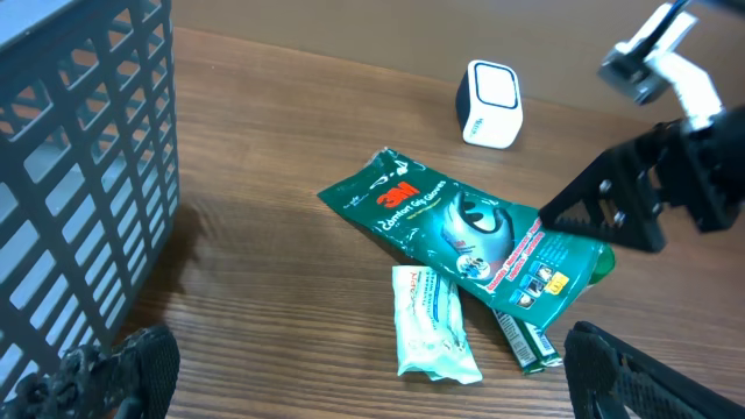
By how much, and which way, is the green packet at pixel column 474, row 234 off to the side of the gripper, in cm?

10.6 cm right.

tcp to the green packet at pixel column 474, row 234 along the approach axis, how far
Measure in cm.

28.0 cm.

